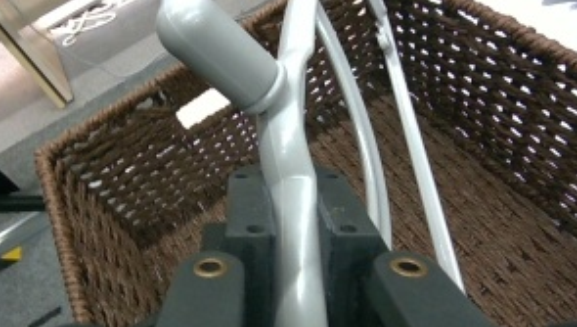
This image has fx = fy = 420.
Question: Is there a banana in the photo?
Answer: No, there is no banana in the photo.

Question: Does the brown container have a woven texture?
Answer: Yes, the brown container has a woven texture.

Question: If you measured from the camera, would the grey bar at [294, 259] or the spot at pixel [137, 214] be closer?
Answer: the grey bar at [294, 259]

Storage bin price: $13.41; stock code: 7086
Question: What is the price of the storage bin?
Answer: The storage bin costs $13.41.

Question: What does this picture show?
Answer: Dark gripper jaws are around a glossy light grey tubular object, over a brown woven basket.

